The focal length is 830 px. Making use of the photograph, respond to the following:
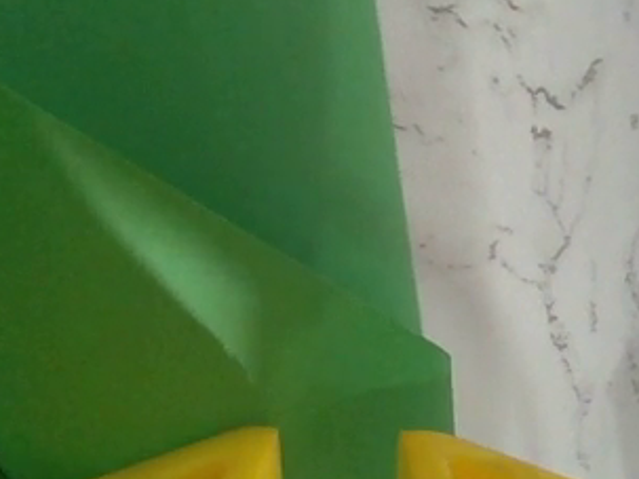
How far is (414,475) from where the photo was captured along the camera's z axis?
0.080m

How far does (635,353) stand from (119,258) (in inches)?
5.49

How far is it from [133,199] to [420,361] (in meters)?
0.049

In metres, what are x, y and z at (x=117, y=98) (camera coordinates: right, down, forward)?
(-0.021, -0.014, 0.084)

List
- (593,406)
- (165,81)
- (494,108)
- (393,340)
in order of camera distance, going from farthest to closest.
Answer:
(593,406), (494,108), (393,340), (165,81)

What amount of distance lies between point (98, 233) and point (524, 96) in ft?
0.288

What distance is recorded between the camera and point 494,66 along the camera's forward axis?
135mm

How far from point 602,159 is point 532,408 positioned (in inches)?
2.05

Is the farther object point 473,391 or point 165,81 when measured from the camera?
point 473,391

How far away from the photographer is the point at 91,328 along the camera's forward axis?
8.1 centimetres

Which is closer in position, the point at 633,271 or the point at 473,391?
the point at 473,391

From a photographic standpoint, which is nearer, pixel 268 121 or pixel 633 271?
pixel 268 121

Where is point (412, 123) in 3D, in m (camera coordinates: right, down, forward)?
(0.014, -0.017, 0.121)

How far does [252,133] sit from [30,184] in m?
0.030

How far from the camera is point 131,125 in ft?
0.282

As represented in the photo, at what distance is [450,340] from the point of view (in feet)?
0.435

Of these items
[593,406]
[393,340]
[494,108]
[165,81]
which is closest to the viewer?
[165,81]

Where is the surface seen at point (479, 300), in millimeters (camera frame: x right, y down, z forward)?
(27, 10, 138)

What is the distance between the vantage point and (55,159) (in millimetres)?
76

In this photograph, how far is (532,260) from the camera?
5.85 inches

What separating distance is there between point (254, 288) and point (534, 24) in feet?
0.261

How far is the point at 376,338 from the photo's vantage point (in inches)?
4.19

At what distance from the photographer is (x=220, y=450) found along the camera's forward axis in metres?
0.085
